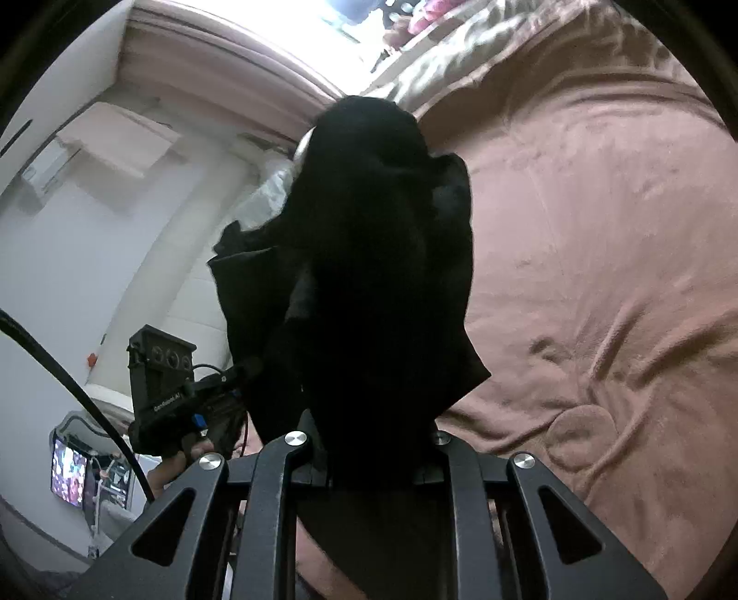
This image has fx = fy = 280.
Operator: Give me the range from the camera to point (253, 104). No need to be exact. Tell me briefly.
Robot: Close to 110cm.
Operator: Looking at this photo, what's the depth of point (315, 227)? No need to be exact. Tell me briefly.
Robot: Around 7cm.
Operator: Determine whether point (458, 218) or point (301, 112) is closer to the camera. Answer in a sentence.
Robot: Point (458, 218) is nearer the lens.
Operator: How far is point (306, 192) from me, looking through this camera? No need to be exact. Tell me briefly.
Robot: Depth: 7cm.
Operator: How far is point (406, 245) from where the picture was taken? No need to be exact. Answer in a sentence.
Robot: It's roughly 7cm from the lens.
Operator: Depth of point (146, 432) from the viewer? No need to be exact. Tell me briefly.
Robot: Looks like 19cm.
